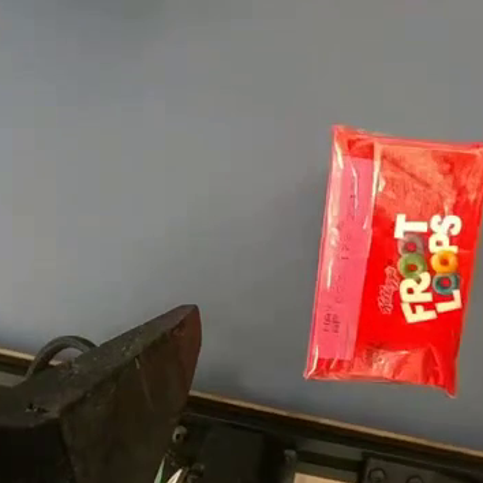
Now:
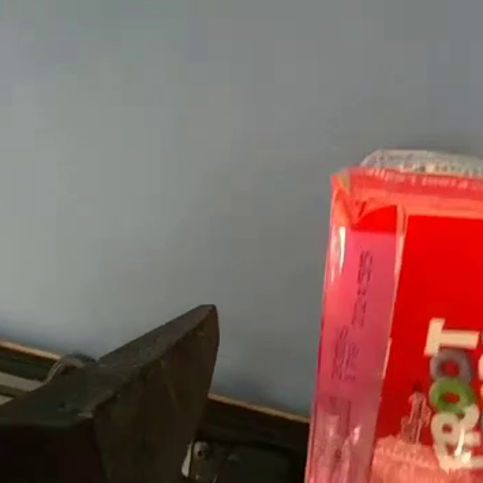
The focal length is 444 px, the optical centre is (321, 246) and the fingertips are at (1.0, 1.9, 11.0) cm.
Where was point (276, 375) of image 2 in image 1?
[250, 366]
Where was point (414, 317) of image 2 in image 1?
[386, 213]
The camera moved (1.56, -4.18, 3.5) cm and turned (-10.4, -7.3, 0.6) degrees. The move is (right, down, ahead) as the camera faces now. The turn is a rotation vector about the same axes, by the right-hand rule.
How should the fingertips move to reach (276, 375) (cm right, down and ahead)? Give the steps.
Match in image 1: (250, 366)
Lens distortion: small
With the camera's turn undone = (250, 366) rotated by (10.4, 7.3, -0.6) degrees = (309, 282)
Disparity in y = 282 - 375 = -93 px
Pixels from centre = 282 - 246 = 36 px
Depth = (focal length * move down - pixels from centre * move ahead) / disparity = (444 * (-4.18) - 36 * 3.5) / (-93) = (-1855.92 - 126) / (-93) = -1981.92 / (-93) = 21.3 cm
Right of the camera = (x - centre x) * depth / focal length = (276 - 321) * 21.3 / 444 = -2.2 cm
Down from the camera = (y - centre y) * depth / focal length = (375 - 246) * 21.3 / 444 = 6.2 cm
Offset = (right, down, depth) - fingertips = (-2.2, 6.2, 21.3) - (1.0, 1.9, 11.0) = (-3.2, 4.3, 10.3) cm
Between the fingers? no
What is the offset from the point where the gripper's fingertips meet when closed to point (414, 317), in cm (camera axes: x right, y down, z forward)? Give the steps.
Match in image 1: (386, 213)
Lens distortion: small
With the camera's turn undone = (386, 213) rotated by (10.4, 7.3, -0.6) degrees = (448, 127)
Disparity in y = 127 - 317 = -190 px
Pixels from centre = 127 - 246 = -119 px
Depth = (focal length * move down - pixels from centre * move ahead) / disparity = (444 * (-4.18) - (-119) * 3.5) / (-190) = (-1855.92 - (-416.5)) / (-190) = -1439.42 / (-190) = 7.6 cm
Right of the camera = (x - centre x) * depth / focal length = (414 - 321) * 7.6 / 444 = 1.6 cm
Down from the camera = (y - centre y) * depth / focal length = (317 - 246) * 7.6 / 444 = 1.2 cm
Offset = (right, down, depth) - fingertips = (1.6, 1.2, 7.6) - (1.0, 1.9, 11.0) = (0.6, -0.7, -3.4) cm
Between the fingers? no
